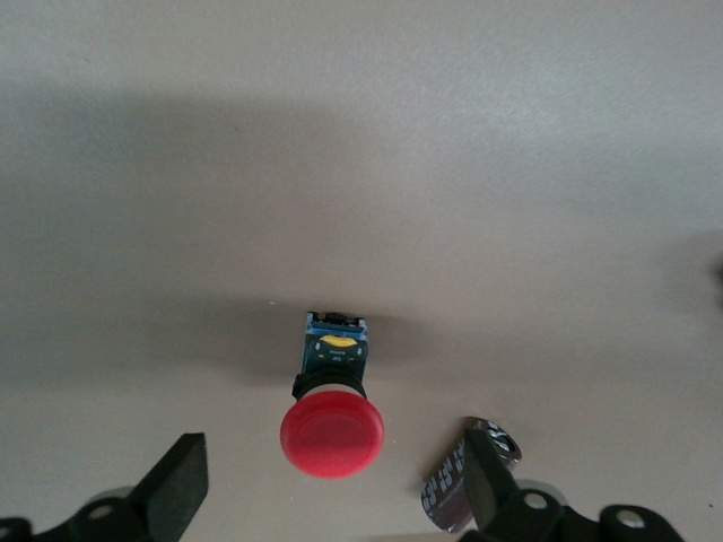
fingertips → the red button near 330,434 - 13 millimeters
